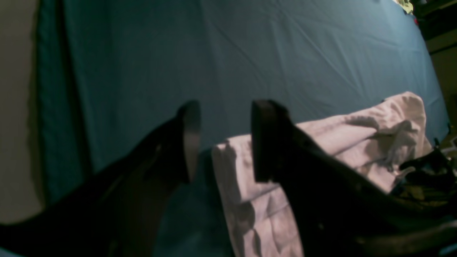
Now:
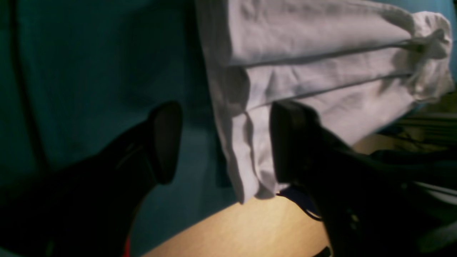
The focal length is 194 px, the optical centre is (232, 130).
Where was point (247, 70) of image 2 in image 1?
[252, 202]
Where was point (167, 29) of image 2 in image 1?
[194, 178]
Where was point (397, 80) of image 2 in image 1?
[375, 164]
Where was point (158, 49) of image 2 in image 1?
[188, 193]
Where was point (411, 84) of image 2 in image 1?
[388, 164]
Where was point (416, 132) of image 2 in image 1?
[417, 191]
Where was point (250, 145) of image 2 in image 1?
[259, 255]
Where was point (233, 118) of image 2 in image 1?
[244, 235]
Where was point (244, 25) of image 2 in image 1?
[247, 173]
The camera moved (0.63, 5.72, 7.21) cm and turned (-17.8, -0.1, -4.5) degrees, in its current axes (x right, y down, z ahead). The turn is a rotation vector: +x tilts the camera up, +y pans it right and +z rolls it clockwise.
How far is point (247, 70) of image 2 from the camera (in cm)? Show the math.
Same point in image 1: (252, 202)
Lens distortion: small
With the camera's turn undone = (252, 202) rotated by (17.8, 0.1, 4.5) degrees = (248, 140)
Disparity in y = 140 - 70 = 70 px
Pixels from centre = 140 - 130 = 10 px
Depth = (focal length * move down - pixels from centre * move ahead) / disparity = (194 * 5.72 - 10 * 7.21) / 70 = (1109.68 - 72.1) / 70 = 1037.58 / 70 = 14.8 cm
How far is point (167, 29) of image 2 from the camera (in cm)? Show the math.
Same point in image 1: (194, 178)
Lens distortion: small
With the camera's turn undone = (194, 178) rotated by (17.8, 0.1, 4.5) degrees = (194, 114)
Disparity in y = 114 - 29 = 85 px
Pixels from centre = 114 - 130 = -16 px
Depth = (focal length * move down - pixels from centre * move ahead) / disparity = (194 * 5.72 - (-16) * 7.21) / 85 = (1109.68 - (-115.36)) / 85 = 1225.04 / 85 = 14.4 cm
